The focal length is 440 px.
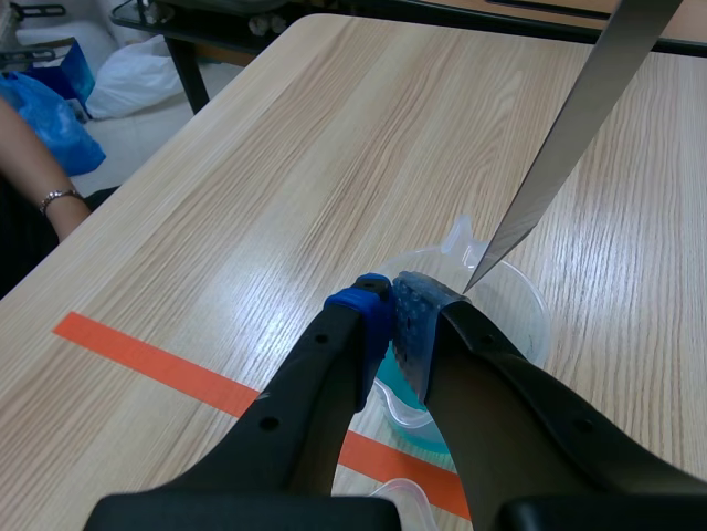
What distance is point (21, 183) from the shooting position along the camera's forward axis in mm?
556

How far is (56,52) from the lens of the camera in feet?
6.168

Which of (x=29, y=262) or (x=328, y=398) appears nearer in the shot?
(x=328, y=398)

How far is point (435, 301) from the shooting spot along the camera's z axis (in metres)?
0.088

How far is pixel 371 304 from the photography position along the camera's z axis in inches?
3.64

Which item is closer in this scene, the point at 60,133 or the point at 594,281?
the point at 594,281

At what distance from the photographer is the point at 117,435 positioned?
0.274 m

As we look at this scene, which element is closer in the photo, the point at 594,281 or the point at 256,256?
the point at 594,281

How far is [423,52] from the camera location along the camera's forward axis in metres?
0.539

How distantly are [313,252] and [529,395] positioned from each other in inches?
11.79

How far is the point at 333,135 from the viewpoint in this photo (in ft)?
1.468

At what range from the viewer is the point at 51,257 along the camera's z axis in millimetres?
372

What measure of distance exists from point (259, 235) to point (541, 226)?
0.235 meters

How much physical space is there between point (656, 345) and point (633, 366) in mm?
25

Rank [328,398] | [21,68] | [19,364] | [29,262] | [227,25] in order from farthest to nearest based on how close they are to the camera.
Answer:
[21,68] → [227,25] → [29,262] → [19,364] → [328,398]

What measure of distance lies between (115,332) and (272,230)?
5.65 inches

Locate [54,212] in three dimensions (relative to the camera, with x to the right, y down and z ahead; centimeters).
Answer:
(-39.3, -8.0, 55.7)

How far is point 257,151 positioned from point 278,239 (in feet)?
0.416

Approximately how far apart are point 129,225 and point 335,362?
0.379 metres

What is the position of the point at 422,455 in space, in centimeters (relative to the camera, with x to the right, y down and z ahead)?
(3.8, 10.6, 25.3)

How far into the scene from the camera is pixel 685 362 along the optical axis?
0.277 m

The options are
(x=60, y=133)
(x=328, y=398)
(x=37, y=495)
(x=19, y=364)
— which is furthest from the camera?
(x=60, y=133)

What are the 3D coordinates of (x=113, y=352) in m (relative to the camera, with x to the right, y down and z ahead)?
(-0.176, 0.056, 0.310)
